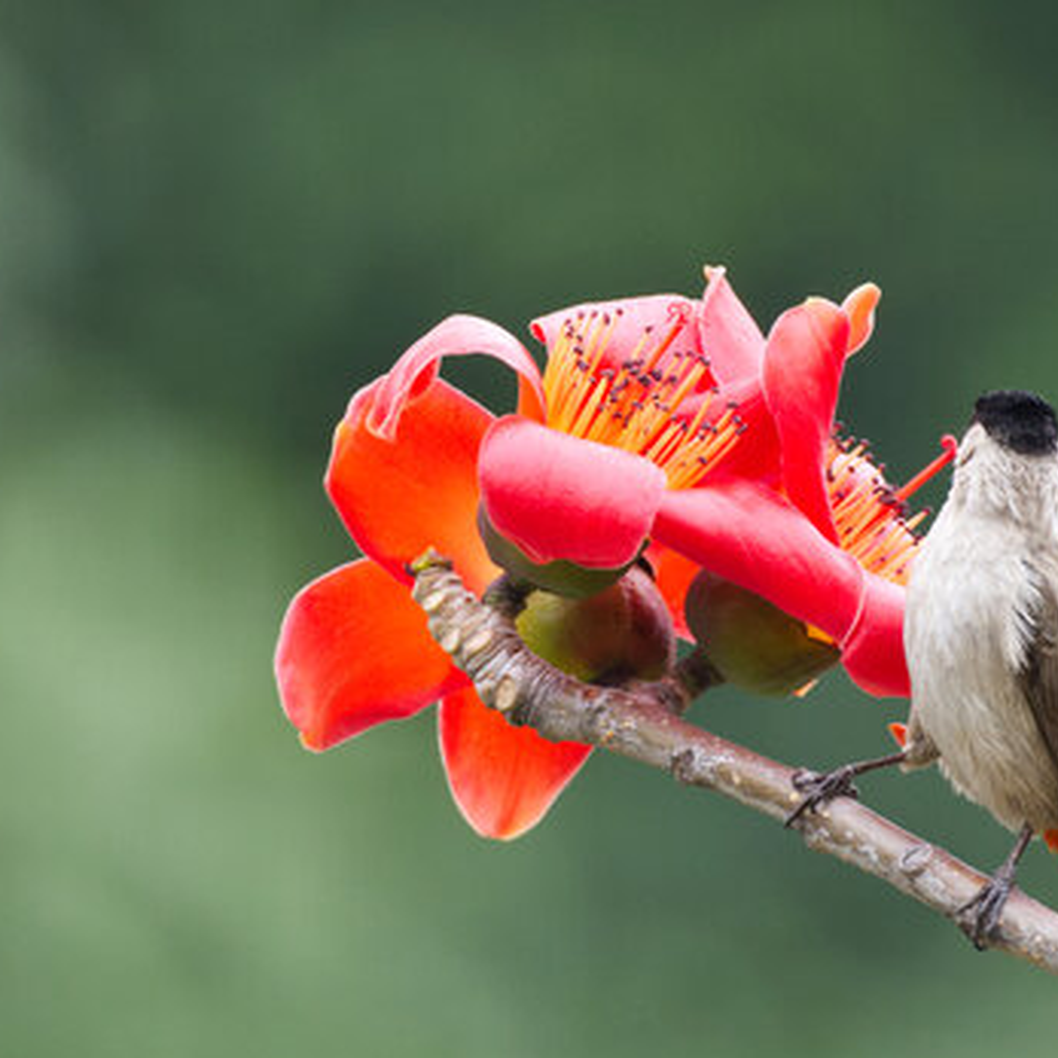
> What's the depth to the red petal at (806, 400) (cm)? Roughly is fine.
~80 centimeters.
